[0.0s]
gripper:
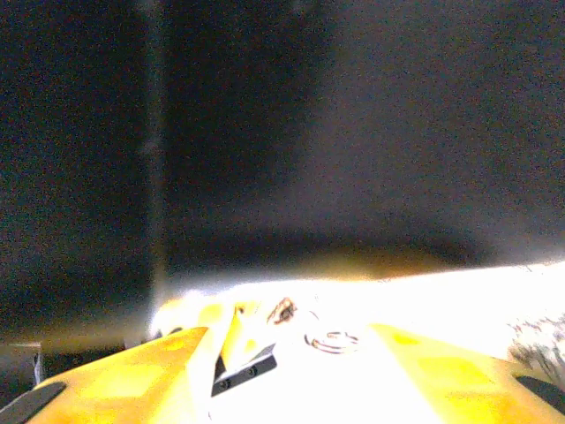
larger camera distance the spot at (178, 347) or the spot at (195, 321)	The spot at (195, 321).
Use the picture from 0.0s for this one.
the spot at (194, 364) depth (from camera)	8 centimetres.
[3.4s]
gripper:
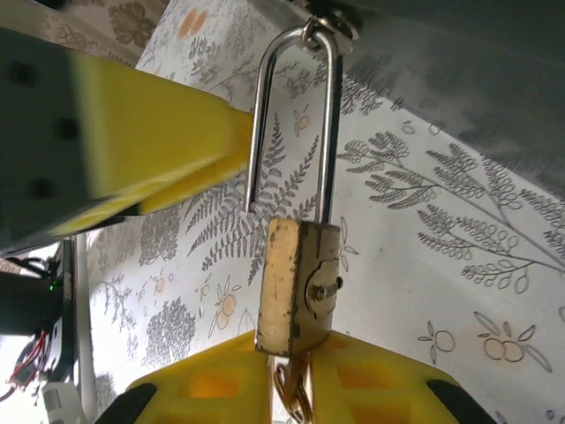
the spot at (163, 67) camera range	40 centimetres.
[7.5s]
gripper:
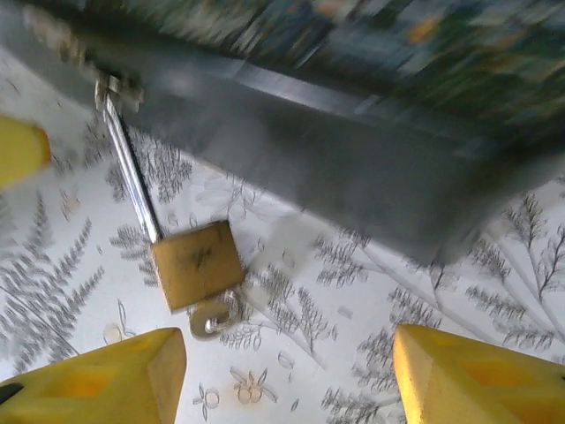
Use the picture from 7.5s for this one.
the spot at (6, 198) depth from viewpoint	19 centimetres.
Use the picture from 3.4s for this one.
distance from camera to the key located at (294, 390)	8 centimetres.
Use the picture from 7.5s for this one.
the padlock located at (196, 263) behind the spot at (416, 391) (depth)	4 centimetres.
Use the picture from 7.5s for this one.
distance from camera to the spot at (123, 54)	9 centimetres.
